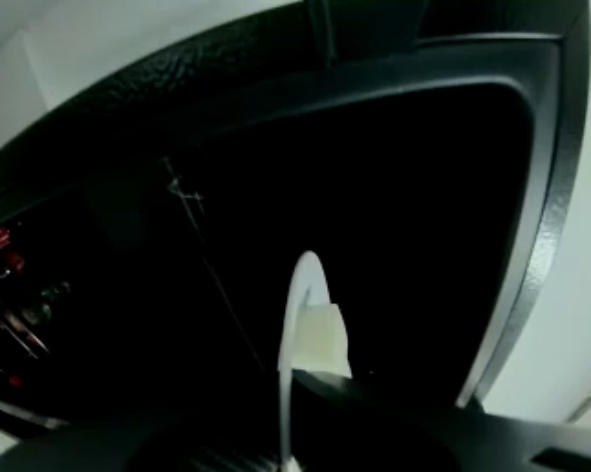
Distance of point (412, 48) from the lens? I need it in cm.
Approximately 7 cm.
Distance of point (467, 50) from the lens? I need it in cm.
Approximately 7 cm.
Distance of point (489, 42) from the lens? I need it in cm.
Approximately 7 cm.
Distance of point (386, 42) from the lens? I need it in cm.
Approximately 7 cm.
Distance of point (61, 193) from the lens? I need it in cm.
Approximately 10 cm.
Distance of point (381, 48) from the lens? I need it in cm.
Approximately 7 cm.
